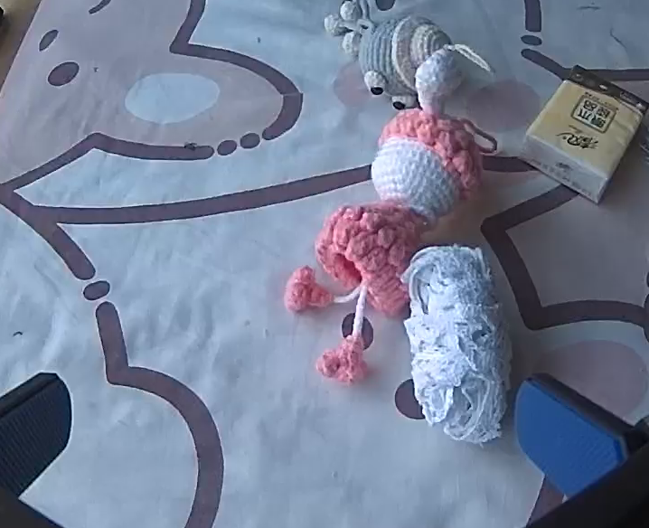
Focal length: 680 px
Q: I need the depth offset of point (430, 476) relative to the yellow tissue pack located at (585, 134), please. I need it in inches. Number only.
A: -2.4
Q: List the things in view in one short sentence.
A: There is a grey crocheted animal toy, a pink and white crocheted doll, a bundle of white yarn, a pale yellow pack and two gripper fingers on a patterned cloth.
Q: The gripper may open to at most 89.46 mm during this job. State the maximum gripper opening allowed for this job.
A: The gripper may open to at most 89.46 mm.
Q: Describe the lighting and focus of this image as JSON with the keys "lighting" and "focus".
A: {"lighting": "dim, cool daylight", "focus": "slightly soft"}
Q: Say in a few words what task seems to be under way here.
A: Picking up small soft items
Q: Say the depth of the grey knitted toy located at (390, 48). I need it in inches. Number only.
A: 14.8
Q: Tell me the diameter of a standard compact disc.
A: A standard compact disc is 120 mm in diameter.
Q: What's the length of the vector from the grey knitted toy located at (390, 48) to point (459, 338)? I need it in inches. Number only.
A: 7.3
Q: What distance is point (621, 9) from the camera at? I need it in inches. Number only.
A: 18.0
